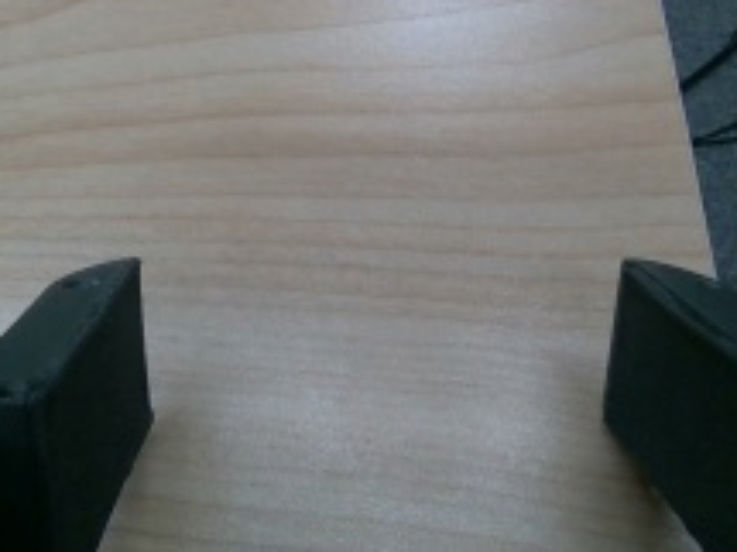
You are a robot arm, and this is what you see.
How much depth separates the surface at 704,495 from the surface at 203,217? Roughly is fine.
49 mm
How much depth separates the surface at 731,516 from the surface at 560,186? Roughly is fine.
58 mm
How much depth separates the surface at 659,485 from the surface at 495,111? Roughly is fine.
40 mm
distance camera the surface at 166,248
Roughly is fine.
123 mm
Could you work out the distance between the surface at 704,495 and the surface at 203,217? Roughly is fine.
85 mm
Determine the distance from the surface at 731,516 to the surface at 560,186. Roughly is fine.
69 mm
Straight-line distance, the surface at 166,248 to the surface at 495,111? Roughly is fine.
65 mm
